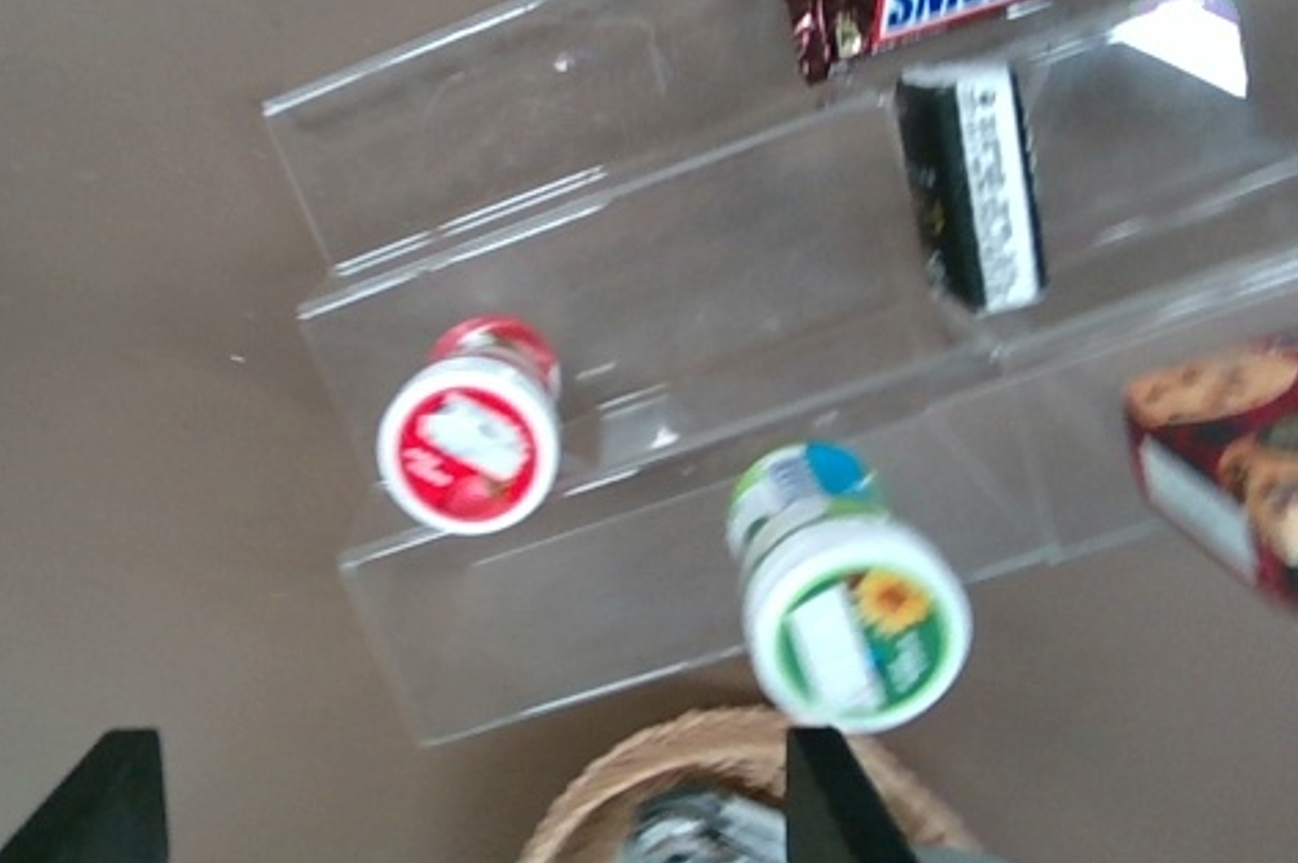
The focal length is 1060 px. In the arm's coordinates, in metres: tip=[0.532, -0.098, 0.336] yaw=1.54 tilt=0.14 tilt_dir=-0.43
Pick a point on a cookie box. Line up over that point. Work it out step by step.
Cookie box: at (1277, 441)
Going straight down, the gripper lands at: (548, 394)
Error right in the image ≈ 0.194 m
Error up in the image ≈ 0.000 m
Image right, in the arm's axes = (cos(yaw), sin(yaw)) = (cos(1.54), sin(1.54)) = (0.031, 1.000)
Image up, in the arm's axes = (-sin(yaw), cos(yaw)) = (-1.000, 0.031)
Move = error right * image right + error up * image up = 0.194 * (0.031, 1.000) + 0.000 * (-1.000, 0.031) = (0.006, 0.194) m
Goal = tip + move = (0.532, -0.098) + (0.006, 0.194) = (0.538, 0.096) m
Distance to move = sqrt(0.006^2 + 0.194^2) = 0.194 m
Already lined up (within 0.02 m)? 0.194 >= 0.02, so no
